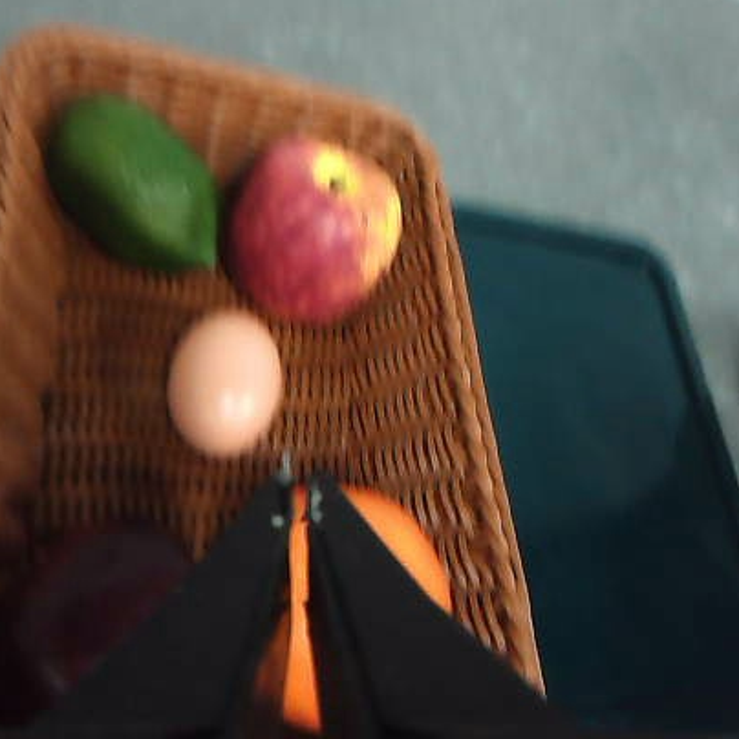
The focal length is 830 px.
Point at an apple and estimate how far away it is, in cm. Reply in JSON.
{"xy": [315, 224], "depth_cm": 32.2}
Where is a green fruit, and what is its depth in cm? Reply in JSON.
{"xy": [134, 182], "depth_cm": 32.1}
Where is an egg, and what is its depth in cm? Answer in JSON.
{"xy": [225, 383], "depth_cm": 30.3}
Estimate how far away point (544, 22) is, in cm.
60.4
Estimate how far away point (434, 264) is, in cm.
36.2
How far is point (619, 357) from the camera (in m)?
0.457
